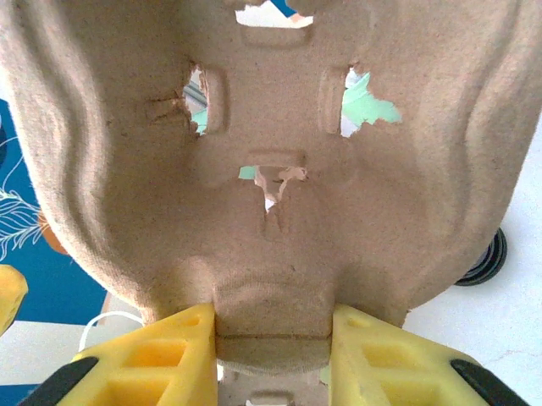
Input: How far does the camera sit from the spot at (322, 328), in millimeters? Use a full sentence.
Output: Looking through the camera, the spot at (322, 328) is about 84 millimeters away.
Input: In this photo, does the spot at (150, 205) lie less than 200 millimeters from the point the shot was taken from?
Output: Yes.
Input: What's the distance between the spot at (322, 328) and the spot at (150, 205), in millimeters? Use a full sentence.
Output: The direct distance between the spot at (322, 328) and the spot at (150, 205) works out to 54 millimeters.
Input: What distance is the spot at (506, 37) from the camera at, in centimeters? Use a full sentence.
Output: The camera is separated from the spot at (506, 37) by 6.2 centimeters.
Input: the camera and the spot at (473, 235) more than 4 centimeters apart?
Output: Yes.
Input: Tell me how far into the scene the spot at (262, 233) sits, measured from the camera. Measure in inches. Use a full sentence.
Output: In camera coordinates, the spot at (262, 233) has a depth of 3.6 inches.
